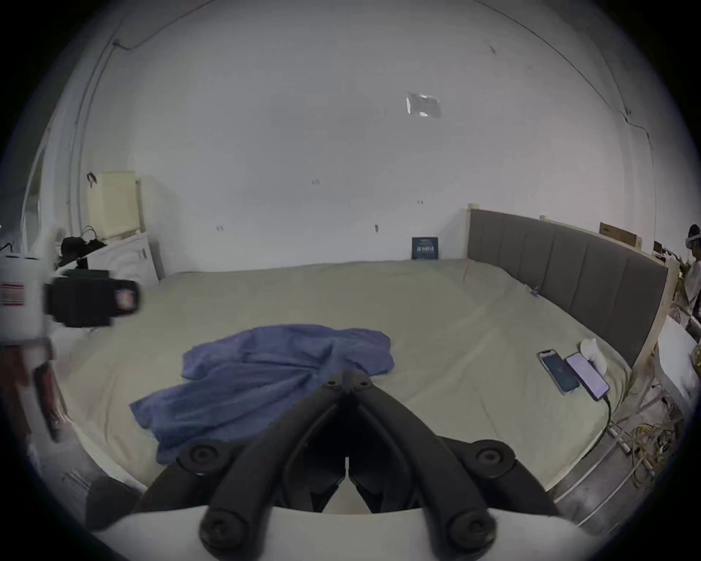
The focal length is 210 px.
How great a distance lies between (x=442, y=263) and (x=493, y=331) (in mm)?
661

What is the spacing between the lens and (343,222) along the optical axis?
1.164 metres

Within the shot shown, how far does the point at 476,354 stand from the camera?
0.417m

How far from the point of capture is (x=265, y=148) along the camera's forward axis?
97.9 centimetres

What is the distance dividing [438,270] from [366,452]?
0.988 meters

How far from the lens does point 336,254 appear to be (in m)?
1.229

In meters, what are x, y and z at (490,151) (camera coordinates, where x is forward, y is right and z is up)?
(1.017, 0.953, 0.877)

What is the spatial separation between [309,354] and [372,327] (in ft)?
0.631

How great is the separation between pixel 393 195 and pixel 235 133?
3.417 feet

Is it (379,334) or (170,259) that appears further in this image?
(170,259)

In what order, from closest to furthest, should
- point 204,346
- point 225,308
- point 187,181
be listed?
point 204,346 → point 225,308 → point 187,181

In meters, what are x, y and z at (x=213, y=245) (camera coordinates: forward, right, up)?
(1.159, -0.895, 0.229)

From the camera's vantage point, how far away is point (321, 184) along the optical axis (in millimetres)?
1082

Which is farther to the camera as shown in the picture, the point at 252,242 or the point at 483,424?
the point at 252,242

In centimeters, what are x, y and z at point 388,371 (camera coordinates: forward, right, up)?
(40.9, 8.0, -19.2)

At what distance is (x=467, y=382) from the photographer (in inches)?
13.87

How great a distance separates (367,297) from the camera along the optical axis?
737mm

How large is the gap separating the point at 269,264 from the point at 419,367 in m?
1.083

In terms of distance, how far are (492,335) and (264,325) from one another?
2.133 feet

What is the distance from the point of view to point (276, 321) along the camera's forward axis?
0.597m

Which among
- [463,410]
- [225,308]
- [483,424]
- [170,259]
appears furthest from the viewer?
[170,259]

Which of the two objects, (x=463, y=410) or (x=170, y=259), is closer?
(x=463, y=410)

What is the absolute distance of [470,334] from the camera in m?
0.487
